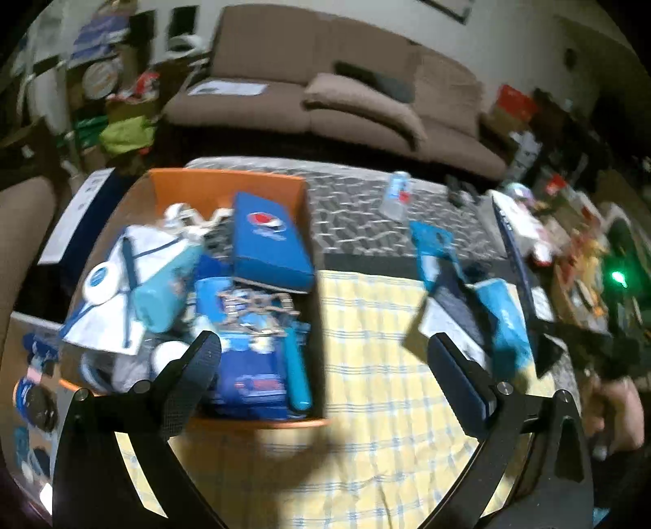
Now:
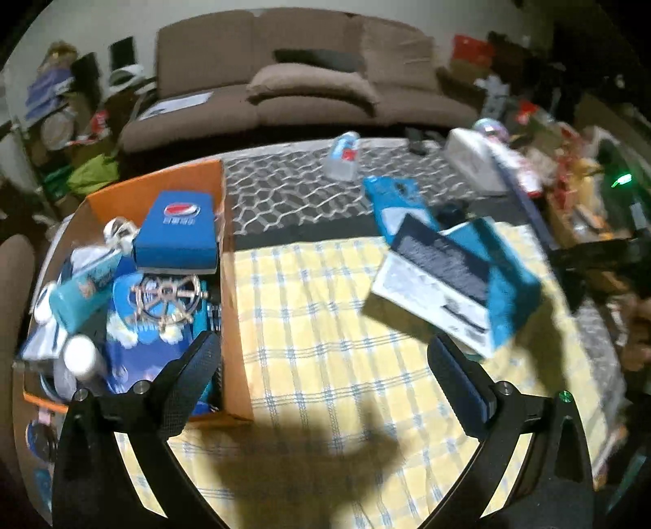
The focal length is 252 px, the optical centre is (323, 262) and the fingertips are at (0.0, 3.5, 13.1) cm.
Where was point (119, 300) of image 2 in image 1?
[206, 303]
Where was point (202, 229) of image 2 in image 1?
[295, 250]
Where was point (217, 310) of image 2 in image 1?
[301, 327]
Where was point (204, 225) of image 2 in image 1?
[295, 245]
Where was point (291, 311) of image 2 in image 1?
[346, 334]
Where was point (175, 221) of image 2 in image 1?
[266, 234]
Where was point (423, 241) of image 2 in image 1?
[454, 293]
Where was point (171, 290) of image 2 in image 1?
[262, 303]
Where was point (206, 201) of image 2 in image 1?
[286, 216]
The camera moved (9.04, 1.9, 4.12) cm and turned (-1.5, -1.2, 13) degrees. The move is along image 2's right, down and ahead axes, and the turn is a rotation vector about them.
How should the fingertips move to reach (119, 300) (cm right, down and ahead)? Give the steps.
Match in image 1: (206, 303)
Lens distortion: too large to triangulate
Depth ≈ 16.6 cm
Right of the camera ≈ -18.0 cm
Down from the camera ≈ 3.4 cm
Offset = (right, down, depth) - fingertips = (-18.0, 3.4, 16.6) - (0.0, 3.5, 13.1) = (-18.0, -0.1, 3.5) cm
Between the fingers? no
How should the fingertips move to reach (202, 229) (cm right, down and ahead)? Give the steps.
Match in image 1: (295, 250)
Lens distortion: too large to triangulate
Depth ≈ 22.5 cm
Right of the camera ≈ -11.9 cm
Down from the camera ≈ -3.2 cm
Offset = (right, down, depth) - fingertips = (-11.9, -3.2, 22.5) - (0.0, 3.5, 13.1) = (-11.9, -6.7, 9.4) cm
Between the fingers? no
